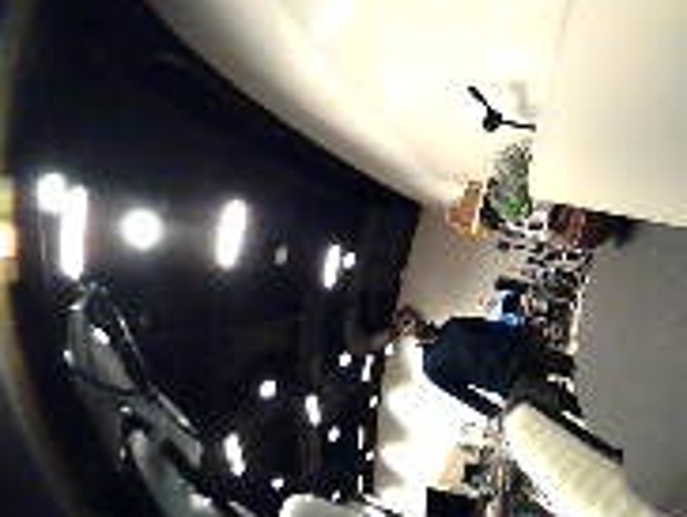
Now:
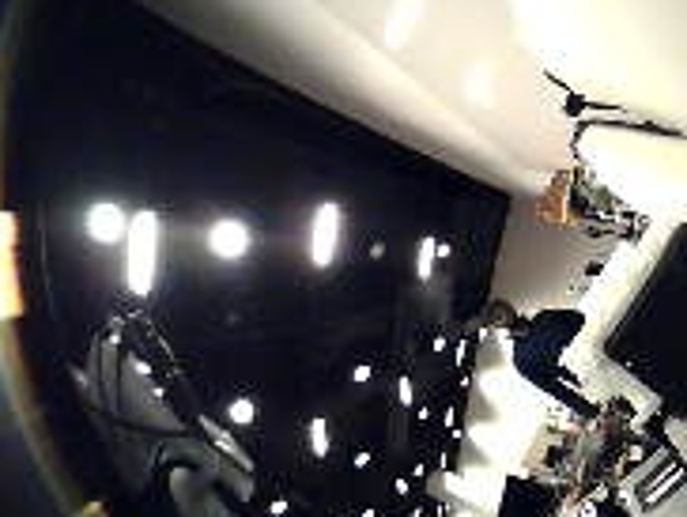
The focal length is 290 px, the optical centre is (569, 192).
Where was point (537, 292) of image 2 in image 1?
[445, 307]
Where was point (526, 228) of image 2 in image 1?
[435, 240]
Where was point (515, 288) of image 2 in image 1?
[423, 302]
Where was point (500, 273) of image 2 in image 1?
[406, 287]
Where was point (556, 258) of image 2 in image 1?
[465, 272]
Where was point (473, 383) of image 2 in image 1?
[382, 402]
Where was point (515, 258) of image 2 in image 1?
[422, 271]
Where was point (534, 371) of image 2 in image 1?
[447, 380]
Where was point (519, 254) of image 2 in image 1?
[427, 267]
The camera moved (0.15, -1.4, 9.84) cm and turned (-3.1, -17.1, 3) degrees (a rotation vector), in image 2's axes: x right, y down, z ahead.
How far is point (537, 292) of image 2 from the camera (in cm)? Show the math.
Same point in image 1: (445, 307)
Lens distortion: too large to triangulate
Estimated depth ≈ 513.0 cm
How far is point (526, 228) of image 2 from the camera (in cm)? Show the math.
Same point in image 1: (435, 240)
Lens distortion: too large to triangulate
Estimated depth ≈ 555.1 cm
